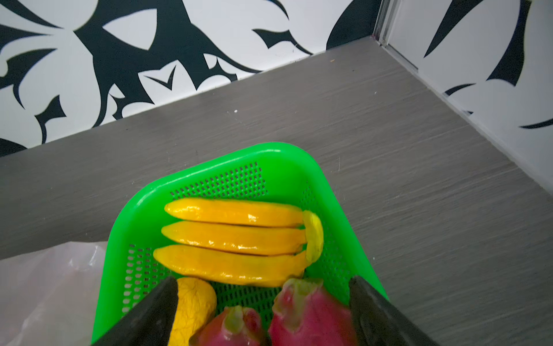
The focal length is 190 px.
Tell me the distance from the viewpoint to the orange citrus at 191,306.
209mm.

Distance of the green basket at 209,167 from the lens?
263mm.

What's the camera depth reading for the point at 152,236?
269mm.

